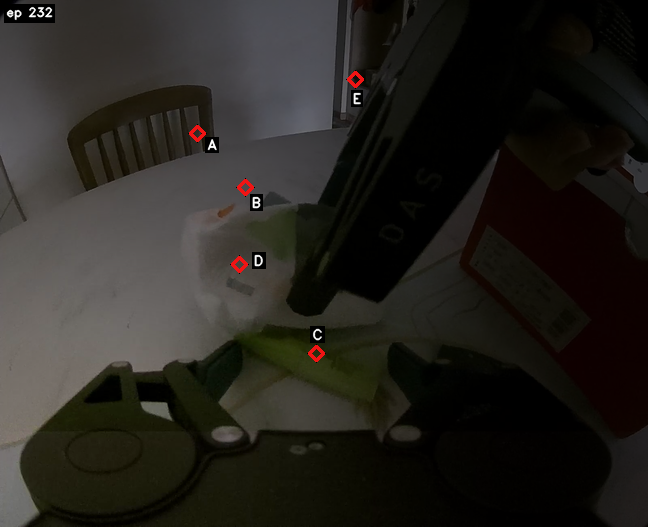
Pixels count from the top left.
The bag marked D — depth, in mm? 135 mm
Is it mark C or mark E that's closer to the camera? mark C
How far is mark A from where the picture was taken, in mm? 870 mm
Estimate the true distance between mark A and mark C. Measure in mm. 965 mm
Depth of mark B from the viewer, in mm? 308 mm
